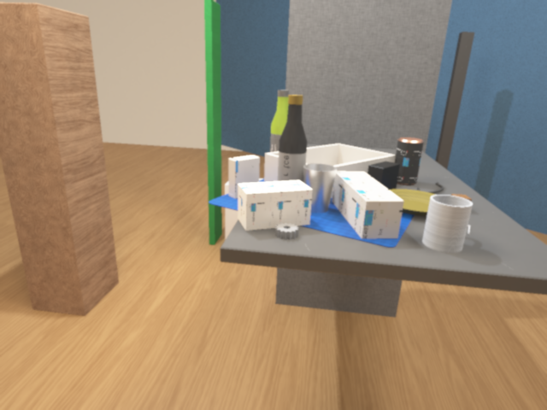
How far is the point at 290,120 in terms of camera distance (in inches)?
29.79

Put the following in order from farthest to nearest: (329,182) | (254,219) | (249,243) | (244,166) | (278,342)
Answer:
(278,342), (244,166), (329,182), (254,219), (249,243)

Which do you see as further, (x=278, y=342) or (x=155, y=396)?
(x=278, y=342)

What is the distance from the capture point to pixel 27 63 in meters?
1.344

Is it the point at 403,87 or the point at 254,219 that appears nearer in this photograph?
the point at 254,219

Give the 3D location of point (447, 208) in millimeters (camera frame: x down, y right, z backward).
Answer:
(6, 282, -596)

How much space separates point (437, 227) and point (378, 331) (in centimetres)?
120.9

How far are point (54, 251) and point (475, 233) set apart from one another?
5.314 feet

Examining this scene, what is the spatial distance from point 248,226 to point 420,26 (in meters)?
1.163

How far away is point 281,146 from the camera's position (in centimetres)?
77.0

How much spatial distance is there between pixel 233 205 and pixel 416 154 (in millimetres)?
517

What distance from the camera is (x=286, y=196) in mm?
668

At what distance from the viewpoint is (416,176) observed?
1.001 metres

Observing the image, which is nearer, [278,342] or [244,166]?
[244,166]

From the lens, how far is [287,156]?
767 millimetres

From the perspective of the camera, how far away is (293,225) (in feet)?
2.169

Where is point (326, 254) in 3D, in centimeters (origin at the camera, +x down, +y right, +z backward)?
(8.0, 8.6, -59.2)

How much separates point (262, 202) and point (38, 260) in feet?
4.684

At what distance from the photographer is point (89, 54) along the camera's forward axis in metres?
1.571

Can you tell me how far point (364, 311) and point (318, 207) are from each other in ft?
3.964

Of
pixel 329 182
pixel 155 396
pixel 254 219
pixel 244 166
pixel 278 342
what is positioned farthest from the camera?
pixel 278 342

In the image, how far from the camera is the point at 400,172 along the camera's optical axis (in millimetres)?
998

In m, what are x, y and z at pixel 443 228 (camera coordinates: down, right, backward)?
(0.039, 0.280, -0.608)
